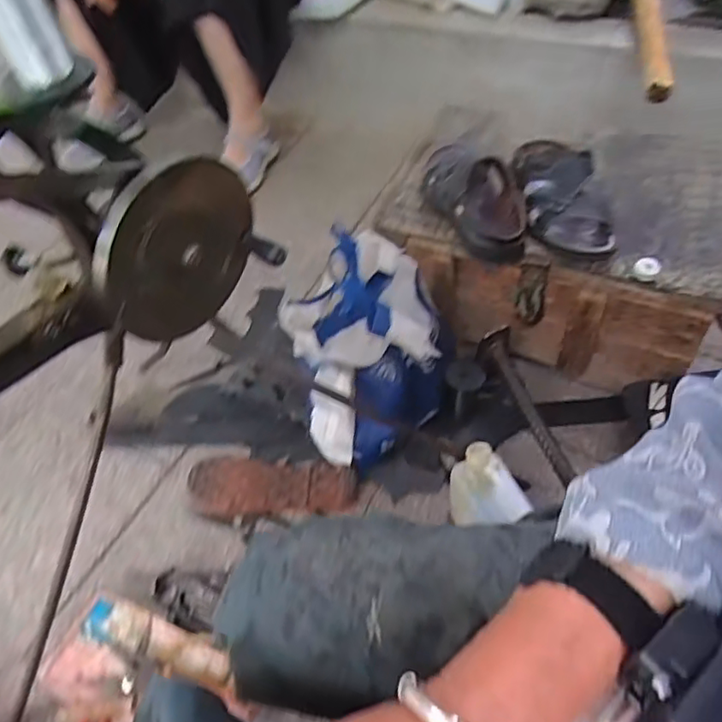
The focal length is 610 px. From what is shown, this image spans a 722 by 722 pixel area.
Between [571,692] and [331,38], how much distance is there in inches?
47.66

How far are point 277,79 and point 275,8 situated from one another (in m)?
0.148

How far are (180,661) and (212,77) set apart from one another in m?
1.049

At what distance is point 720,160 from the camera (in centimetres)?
82.3

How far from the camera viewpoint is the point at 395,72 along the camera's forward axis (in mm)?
1172

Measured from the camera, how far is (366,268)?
2.480 ft

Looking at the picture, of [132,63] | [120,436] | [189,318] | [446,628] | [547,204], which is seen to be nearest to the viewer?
[446,628]

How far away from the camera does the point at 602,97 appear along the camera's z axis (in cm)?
97.0

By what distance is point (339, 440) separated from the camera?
2.759 ft

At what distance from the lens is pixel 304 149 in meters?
1.242

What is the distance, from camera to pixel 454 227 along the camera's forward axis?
814 millimetres

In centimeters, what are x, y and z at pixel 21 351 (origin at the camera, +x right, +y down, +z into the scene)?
(-26.3, -0.8, 47.3)

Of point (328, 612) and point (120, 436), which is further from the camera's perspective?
point (120, 436)

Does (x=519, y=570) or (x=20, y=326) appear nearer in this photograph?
(x=519, y=570)

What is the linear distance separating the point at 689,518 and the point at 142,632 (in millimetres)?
665

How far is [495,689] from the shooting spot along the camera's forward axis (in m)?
0.225

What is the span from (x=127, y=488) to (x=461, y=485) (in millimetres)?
494

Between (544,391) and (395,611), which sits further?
(544,391)

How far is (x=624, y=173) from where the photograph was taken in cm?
81.5

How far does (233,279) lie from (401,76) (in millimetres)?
761

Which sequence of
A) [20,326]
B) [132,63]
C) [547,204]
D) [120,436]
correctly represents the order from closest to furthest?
[20,326], [547,204], [120,436], [132,63]

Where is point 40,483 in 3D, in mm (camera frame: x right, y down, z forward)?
(-472, 181, 901)

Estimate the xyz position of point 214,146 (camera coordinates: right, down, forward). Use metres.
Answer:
(-0.337, -0.492, 1.403)
